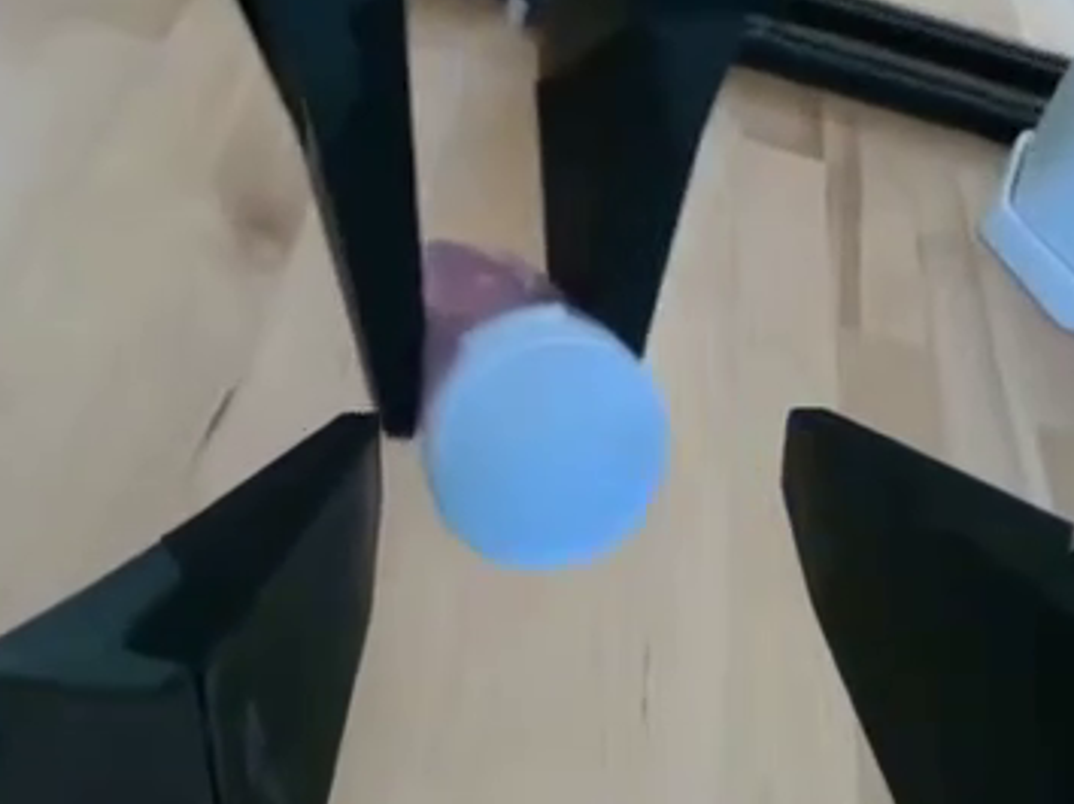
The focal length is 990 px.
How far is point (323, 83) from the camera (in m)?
0.11
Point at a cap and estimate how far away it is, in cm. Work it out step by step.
Position in the image: (538, 441)
Edge pixels: (546, 304), (546, 568)
Apparent span = 568 - 304 = 264 px
Actual span ~ 2.8 cm
Depth = focal length * actual span / apparent span = 990 * 2.8 / 264 = 10.5 cm
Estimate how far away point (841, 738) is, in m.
0.33
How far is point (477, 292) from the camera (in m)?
0.12
